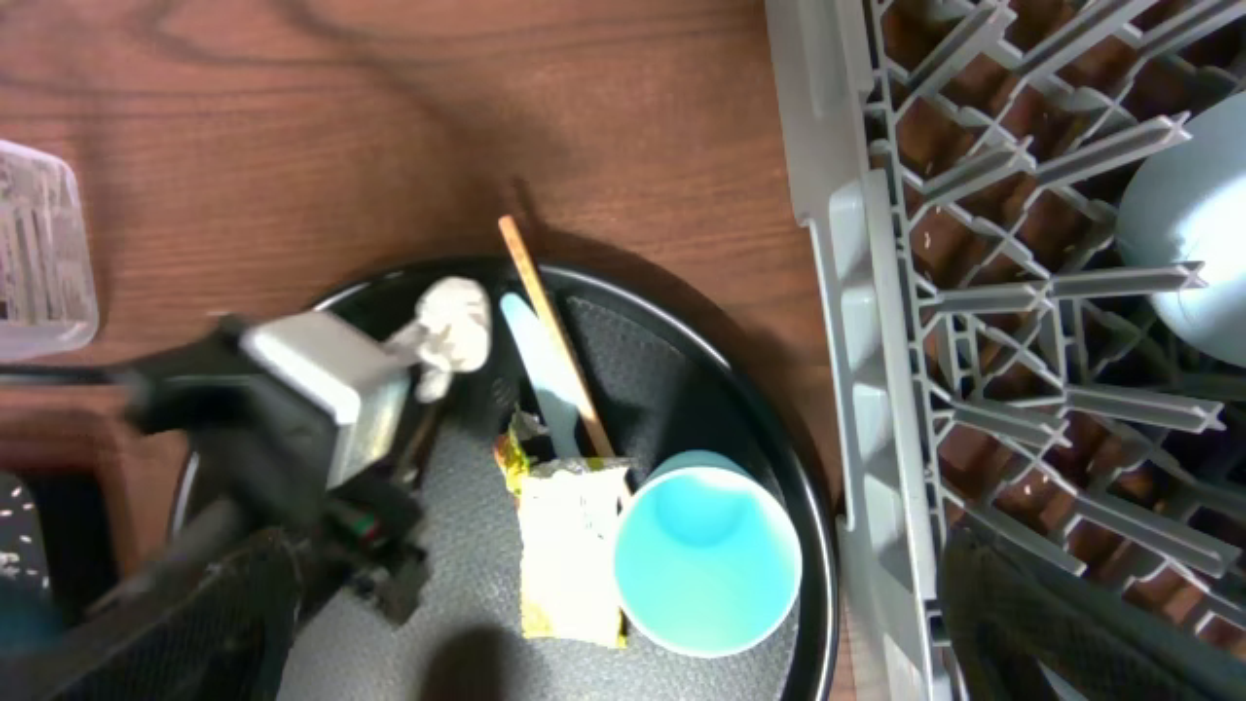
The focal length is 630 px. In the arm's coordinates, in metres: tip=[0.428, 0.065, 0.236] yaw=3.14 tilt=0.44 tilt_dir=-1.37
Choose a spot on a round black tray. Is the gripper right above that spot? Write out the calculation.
Round black tray: pixel (676, 402)
Where the gripper would land: (662, 415)
Gap right in the image: about 0.008 m
Gap up in the image: about 0.007 m
Image right, in the arm's axes = (cos(yaw), sin(yaw)) = (cos(3.14), sin(3.14)) = (-1.000, 0.002)
Image up, in the arm's axes = (-sin(yaw), cos(yaw)) = (-0.002, -1.000)
Move = gap right * image right + gap up * image up = 0.008 * (-1.000, 0.002) + 0.007 * (-0.002, -1.000) = (-0.008, -0.007) m
Target = tip + move = (0.428, 0.065) + (-0.008, -0.007) = (0.420, 0.058) m
Distance to move = sqrt((-0.008)^2 + (-0.007)^2) = 0.011 m
Lined up (within 0.02 m)? 0.011 < 0.02, so yes
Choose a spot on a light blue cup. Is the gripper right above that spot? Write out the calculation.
Light blue cup: pixel (707, 546)
Where the gripper would land: (662, 415)
Gap right in the image: about 0.024 m
Gap up in the image: about -0.065 m
Image right, in the arm's axes = (cos(yaw), sin(yaw)) = (cos(3.14), sin(3.14)) = (-1.000, 0.002)
Image up, in the arm's axes = (-sin(yaw), cos(yaw)) = (-0.002, -1.000)
Move = gap right * image right + gap up * image up = 0.024 * (-1.000, 0.002) + (-0.065) * (-0.002, -1.000) = (-0.024, 0.065) m
Target = tip + move = (0.428, 0.065) + (-0.024, 0.065) = (0.404, 0.130) m
Distance to move = sqrt((-0.024)^2 + 0.065^2) = 0.069 m
Lined up (within 0.02 m)? 0.069 >= 0.02, so no
